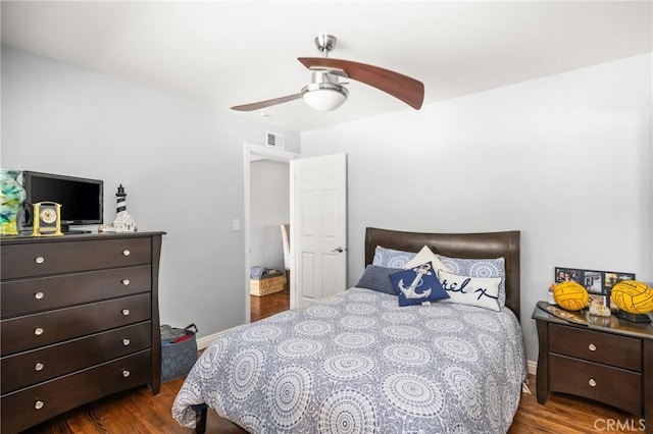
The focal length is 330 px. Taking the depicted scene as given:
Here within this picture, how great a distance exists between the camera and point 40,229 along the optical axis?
198cm

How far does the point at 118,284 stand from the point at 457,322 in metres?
2.32

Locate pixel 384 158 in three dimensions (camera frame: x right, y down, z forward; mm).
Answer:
(645, -657, 3682)

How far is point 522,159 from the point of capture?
2834 millimetres

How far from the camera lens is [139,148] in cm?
287

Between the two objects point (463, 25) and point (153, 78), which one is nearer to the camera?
point (463, 25)

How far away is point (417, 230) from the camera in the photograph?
136 inches

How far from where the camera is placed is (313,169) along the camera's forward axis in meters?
4.12

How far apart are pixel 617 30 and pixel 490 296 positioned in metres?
1.92

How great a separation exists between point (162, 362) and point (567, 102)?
3.87 m

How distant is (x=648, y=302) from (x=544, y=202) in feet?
3.13

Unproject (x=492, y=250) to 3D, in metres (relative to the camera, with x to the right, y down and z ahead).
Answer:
(1.44, 0.29, 2.87)

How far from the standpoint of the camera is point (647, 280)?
234 cm

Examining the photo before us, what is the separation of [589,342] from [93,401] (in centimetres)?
341

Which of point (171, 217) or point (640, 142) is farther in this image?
point (171, 217)

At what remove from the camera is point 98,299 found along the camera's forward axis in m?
2.18

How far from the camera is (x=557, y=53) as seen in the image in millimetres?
2322

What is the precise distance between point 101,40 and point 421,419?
2796 mm

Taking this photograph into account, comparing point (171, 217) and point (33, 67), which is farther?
point (171, 217)

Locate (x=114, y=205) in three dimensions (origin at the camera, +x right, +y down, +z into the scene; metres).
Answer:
(-1.74, -0.10, 2.70)

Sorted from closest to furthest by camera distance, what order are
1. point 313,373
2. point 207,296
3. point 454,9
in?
1. point 313,373
2. point 454,9
3. point 207,296

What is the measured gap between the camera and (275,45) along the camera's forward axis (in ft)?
7.15

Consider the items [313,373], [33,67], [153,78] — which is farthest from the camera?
[153,78]
